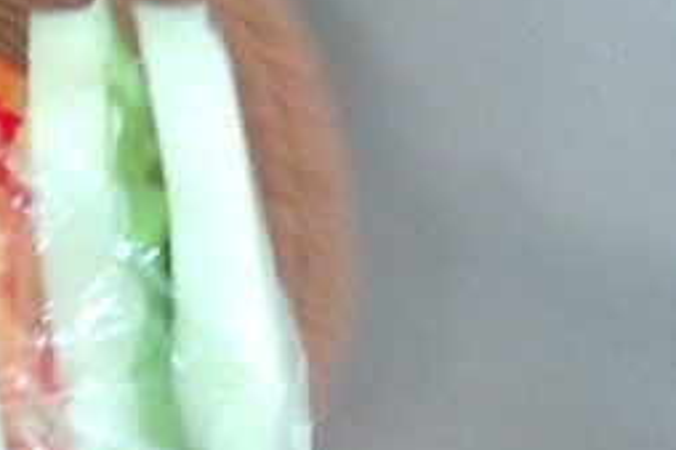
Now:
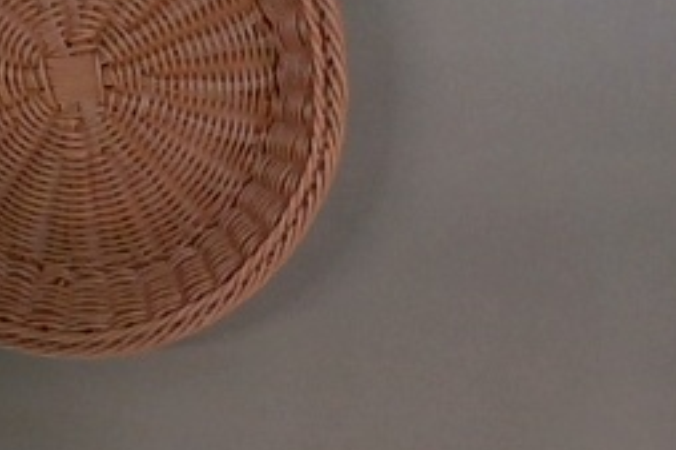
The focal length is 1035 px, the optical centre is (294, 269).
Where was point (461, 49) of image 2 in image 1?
[534, 389]
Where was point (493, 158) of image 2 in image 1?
out of view
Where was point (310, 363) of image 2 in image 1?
out of view
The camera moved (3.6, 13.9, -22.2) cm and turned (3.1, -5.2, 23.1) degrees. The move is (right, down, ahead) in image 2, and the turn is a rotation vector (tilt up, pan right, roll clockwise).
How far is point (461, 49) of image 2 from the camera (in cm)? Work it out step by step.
Same point in image 1: (534, 389)
Lens distortion: small
With the camera's turn undone = (534, 389) rotated by (-3.1, 5.2, -23.1) degrees = (675, 322)
Shift in y = 322 - 49 = 273 px
Pixels from centre = 322 - 269 = 53 px
Depth = (focal length · move down - pixels from centre · move ahead) / shift = (1035 · 13.9 - 53 · (-22.2)) / 273 = (14386.5 - (-1176.6)) / 273 = 15563.1 / 273 = 57.0 cm
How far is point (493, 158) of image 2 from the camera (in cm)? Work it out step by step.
Same point in image 1: out of view, so can't triangulate
Depth ≈ 58.6 cm
